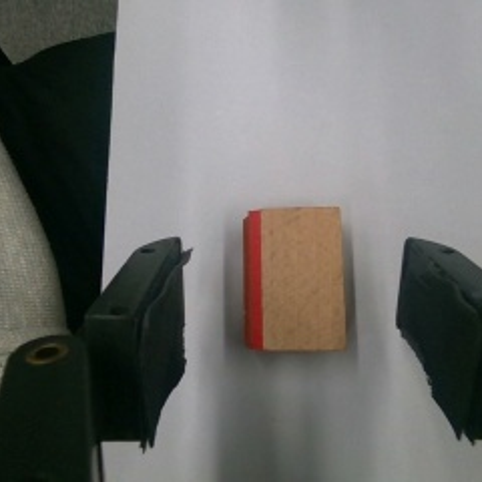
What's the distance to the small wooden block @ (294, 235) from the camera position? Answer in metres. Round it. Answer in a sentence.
Looking through the camera, the small wooden block @ (294, 235) is about 0.11 m away.
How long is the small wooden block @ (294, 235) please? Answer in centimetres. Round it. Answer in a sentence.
The length of the small wooden block @ (294, 235) is about 3 cm.
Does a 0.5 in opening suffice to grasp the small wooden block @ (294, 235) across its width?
no
